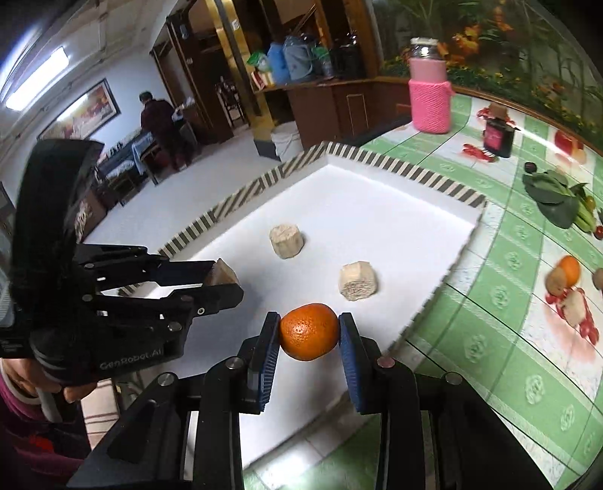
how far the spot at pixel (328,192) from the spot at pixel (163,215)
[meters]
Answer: 2.393
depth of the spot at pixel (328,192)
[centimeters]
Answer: 26.8
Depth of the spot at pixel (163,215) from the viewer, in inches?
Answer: 81.3
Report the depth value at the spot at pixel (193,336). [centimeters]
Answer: 18.1
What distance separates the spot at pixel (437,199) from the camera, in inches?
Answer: 8.1
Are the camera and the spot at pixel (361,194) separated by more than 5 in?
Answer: yes
